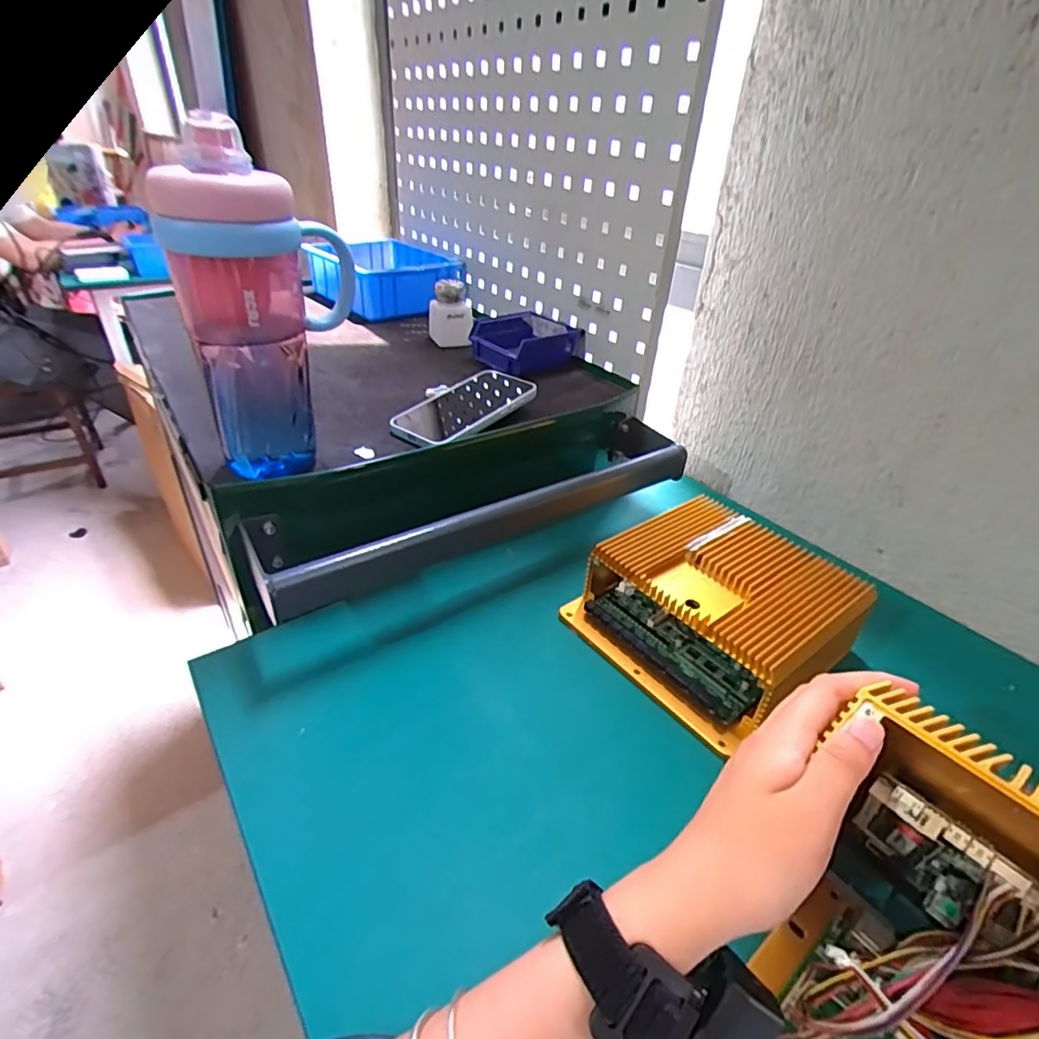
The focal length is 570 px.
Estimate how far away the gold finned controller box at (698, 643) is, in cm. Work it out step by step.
Edge pixels: (626, 529), (808, 681)
Physical size: about 20.7 cm
Size in pixels = sqrt((808 - 626)^2 + (681 - 529)^2) = 237 px
Distance = focal length * physical size / size in pixels = 570 * 20.7 / 237 = 49.8 cm
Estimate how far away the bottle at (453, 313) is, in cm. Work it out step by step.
Edge pixels: (450, 279), (450, 348)
Physical size: about 9.5 cm
Size in pixels = 348 - 279 = 69 px
Distance = focal length * physical size / size in pixels = 570 * 9.5 / 69 = 78.5 cm
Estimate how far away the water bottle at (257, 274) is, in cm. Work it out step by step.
Edge pixels: (193, 111), (311, 470)
Physical size: about 27.7 cm
Size in pixels = sqrt((311 - 193)^2 + (470 - 111)^2) = 378 px
Distance = focal length * physical size / size in pixels = 570 * 27.7 / 378 = 41.8 cm
